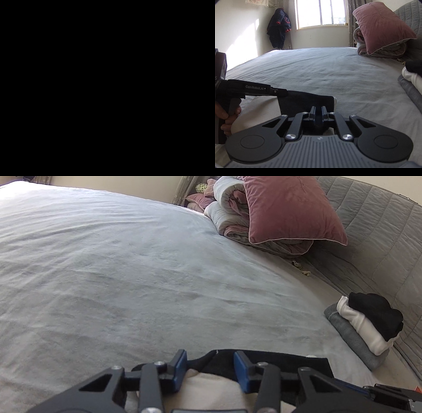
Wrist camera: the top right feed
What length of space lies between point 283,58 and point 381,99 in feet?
2.62

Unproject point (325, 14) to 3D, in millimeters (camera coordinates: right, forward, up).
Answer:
(154, 1998, 1835)

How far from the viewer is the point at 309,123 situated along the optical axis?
9.4 cm

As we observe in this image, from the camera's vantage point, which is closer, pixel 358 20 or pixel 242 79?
pixel 242 79

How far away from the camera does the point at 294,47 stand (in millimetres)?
2484

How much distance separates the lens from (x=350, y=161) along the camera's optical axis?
0.04 meters

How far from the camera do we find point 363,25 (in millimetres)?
554

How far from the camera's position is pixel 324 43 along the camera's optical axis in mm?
2243

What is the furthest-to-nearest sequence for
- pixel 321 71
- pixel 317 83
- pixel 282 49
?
pixel 282 49, pixel 321 71, pixel 317 83

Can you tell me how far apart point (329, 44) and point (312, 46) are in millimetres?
462

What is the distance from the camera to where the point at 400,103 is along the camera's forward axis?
18.3 cm

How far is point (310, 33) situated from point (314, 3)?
915mm

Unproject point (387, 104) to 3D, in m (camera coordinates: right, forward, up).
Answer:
(0.169, 0.191, -0.046)

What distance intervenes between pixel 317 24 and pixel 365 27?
204.1cm

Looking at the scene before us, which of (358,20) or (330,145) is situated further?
(358,20)

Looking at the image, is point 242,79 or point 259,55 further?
point 259,55

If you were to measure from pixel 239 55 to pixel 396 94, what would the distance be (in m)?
2.25

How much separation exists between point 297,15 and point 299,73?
8.477 feet

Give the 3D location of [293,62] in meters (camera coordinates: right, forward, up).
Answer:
(-0.172, 0.616, 0.156)

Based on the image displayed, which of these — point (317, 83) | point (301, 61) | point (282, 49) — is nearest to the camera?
point (317, 83)

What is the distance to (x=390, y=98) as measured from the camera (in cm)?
20.8

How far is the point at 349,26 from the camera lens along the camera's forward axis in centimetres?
178.4

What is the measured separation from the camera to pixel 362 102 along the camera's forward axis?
0.21 m
